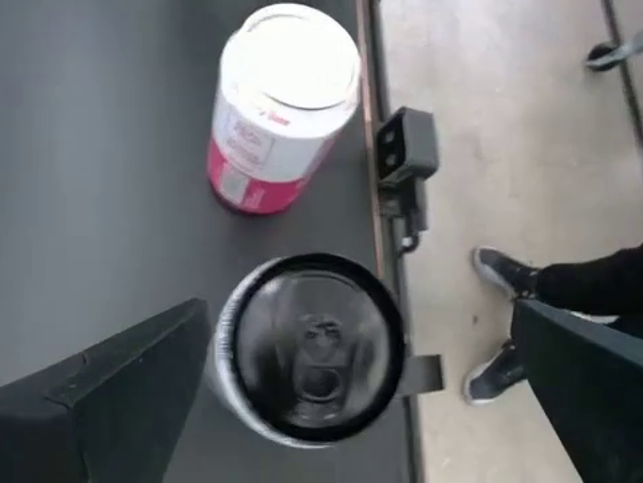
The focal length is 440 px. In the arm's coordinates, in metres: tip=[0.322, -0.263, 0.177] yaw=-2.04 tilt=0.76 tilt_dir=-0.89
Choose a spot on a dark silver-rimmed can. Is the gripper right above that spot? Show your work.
Dark silver-rimmed can: at (308, 346)
Where the gripper would land: (351, 327)
Gap right in the picture ~ -0.012 m
Gap up in the picture ~ -0.005 m
Picture right, in the arm's axes = (cos(yaw), sin(yaw)) = (cos(-2.04), sin(-2.04)) = (-0.452, -0.892)
Picture up, in the arm's axes = (-sin(yaw), cos(yaw)) = (0.892, -0.452)
Move = gap right * picture right + gap up * picture up = -0.012 * (-0.452, -0.892) + (-0.005) * (0.892, -0.452) = (0.001, 0.013) m
Target = tip + move = (0.322, -0.263) + (0.001, 0.013) = (0.323, -0.250) m
Length of the move = sqrt(0.001**2 + 0.013**2) = 0.013 m
Lined up (within 0.02 m)? 0.013 < 0.02, so yes
